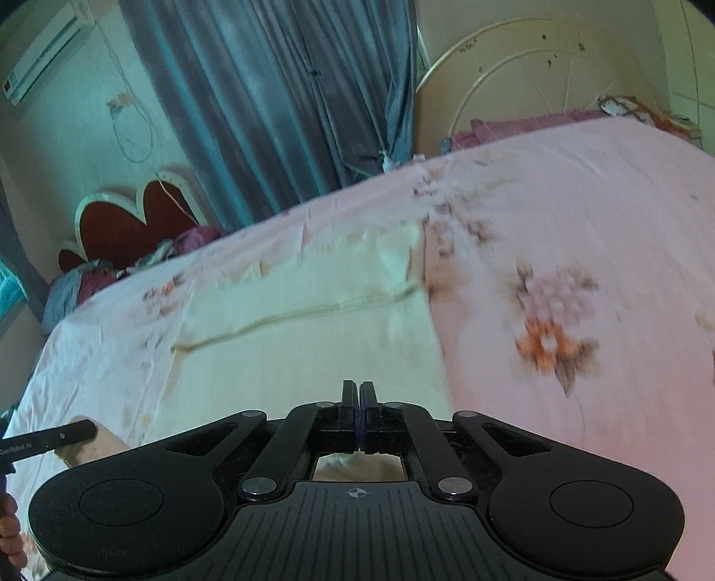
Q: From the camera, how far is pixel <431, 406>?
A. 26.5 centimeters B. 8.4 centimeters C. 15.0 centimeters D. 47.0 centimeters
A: A
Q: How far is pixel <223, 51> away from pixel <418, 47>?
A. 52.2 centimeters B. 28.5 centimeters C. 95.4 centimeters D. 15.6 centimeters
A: C
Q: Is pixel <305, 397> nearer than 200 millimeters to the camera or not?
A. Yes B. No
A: B
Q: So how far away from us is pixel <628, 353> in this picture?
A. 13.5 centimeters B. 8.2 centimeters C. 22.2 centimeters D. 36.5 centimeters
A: C
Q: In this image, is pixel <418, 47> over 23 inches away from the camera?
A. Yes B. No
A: A
